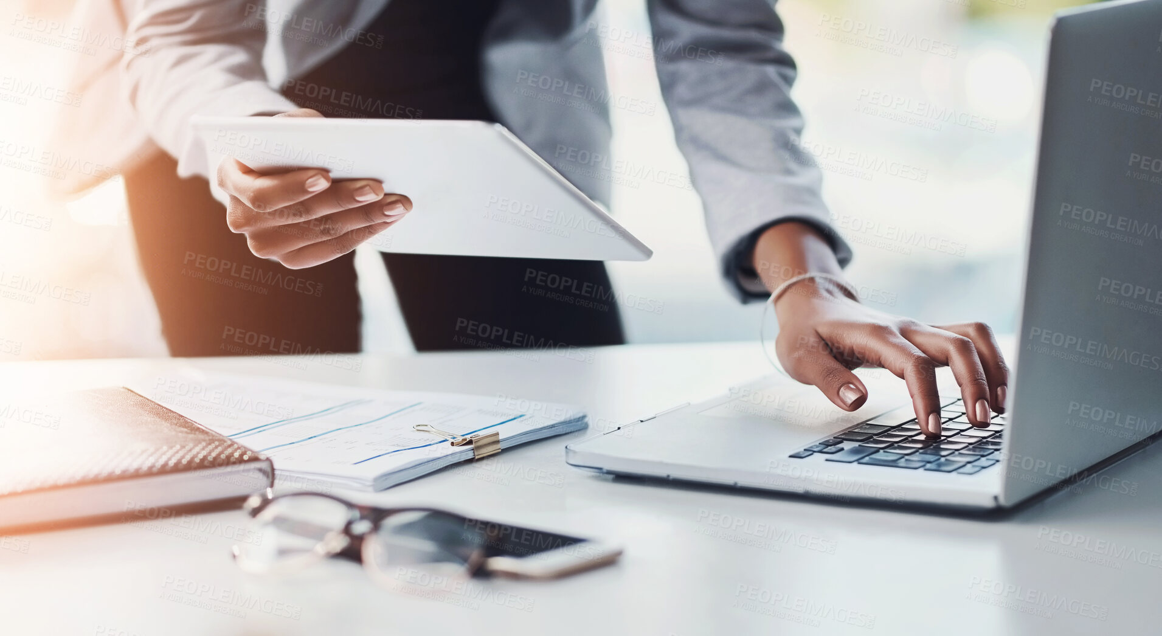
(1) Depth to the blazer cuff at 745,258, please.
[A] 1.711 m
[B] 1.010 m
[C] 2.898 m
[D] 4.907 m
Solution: B
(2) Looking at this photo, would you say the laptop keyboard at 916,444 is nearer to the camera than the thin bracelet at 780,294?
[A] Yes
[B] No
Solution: A
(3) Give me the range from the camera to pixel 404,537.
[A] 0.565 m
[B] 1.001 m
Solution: A
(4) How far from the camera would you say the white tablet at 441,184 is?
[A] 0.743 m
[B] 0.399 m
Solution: A
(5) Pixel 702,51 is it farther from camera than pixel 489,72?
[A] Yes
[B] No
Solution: B
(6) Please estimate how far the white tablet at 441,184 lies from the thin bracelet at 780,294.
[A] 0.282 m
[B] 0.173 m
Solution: A
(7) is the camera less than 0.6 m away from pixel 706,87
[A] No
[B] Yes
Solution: A
